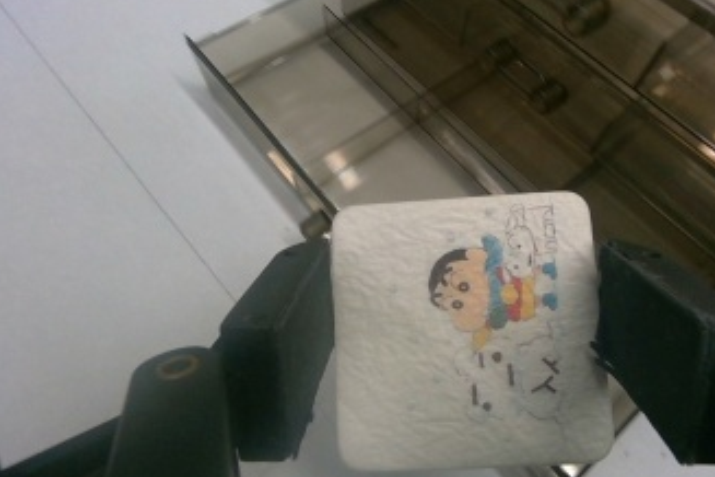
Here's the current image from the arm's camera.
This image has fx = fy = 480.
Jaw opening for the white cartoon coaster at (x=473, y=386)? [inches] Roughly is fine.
2
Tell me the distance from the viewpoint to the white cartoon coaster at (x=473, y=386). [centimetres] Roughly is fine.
8
